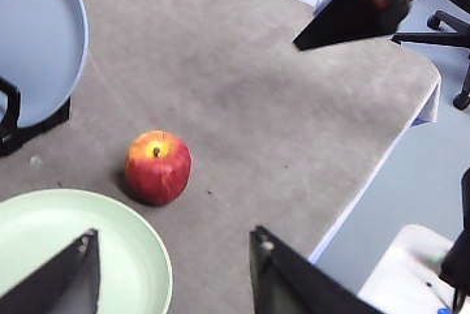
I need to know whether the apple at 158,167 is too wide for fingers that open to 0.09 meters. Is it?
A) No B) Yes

A) No

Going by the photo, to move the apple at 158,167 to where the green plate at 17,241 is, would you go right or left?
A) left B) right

A) left

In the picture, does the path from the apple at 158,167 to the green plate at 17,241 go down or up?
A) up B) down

B) down

